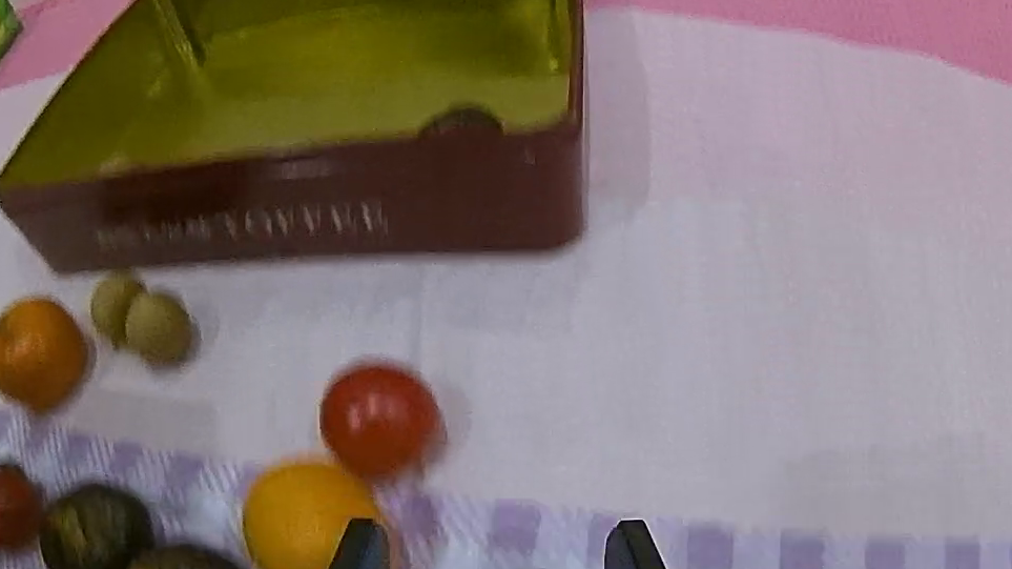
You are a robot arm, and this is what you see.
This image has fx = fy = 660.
(1) Suppose this photo were printed on window glass so it reads correctly from indoors. Seen from indoors, is the orange near 35,347 to the right or left of the red tomato near 379,419?
1: right
2: left
Solution: 2
(2) If you cut the picture in two and binned the half with the orange near 35,347, which half, right or left, did you bin?
1: right
2: left
Solution: 2
